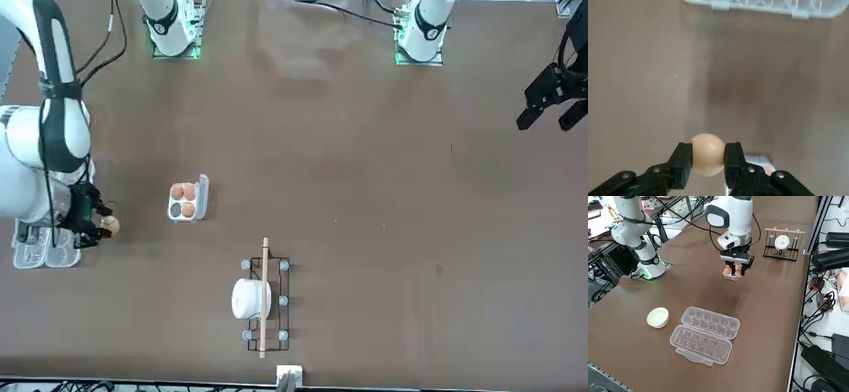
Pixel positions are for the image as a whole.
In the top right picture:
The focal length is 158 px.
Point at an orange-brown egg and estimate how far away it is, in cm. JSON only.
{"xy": [707, 153], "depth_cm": 12.7}
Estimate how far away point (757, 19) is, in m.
0.301
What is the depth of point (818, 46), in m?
0.320
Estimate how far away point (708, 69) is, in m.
0.310
